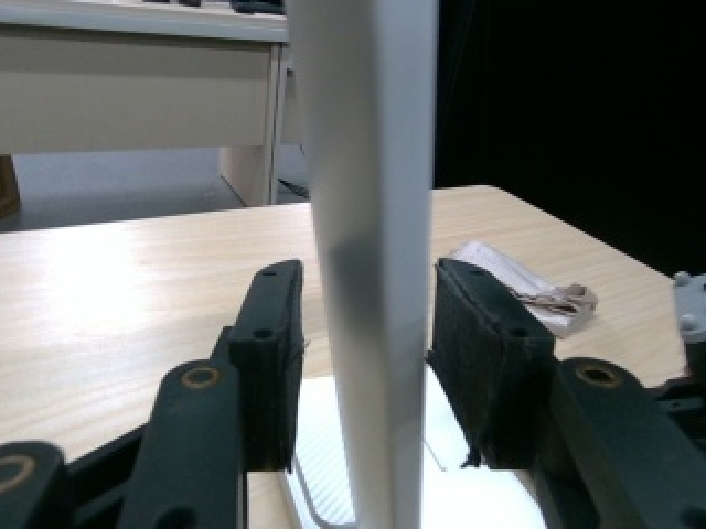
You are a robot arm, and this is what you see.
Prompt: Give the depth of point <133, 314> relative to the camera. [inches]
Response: Approximately 13.6 in.

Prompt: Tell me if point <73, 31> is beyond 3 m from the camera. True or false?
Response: False.

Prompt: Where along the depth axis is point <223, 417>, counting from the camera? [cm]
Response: Approximately 6.0 cm.

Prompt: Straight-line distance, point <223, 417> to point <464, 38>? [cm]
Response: Approximately 155.1 cm.

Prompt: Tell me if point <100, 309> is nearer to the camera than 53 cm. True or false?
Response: True.

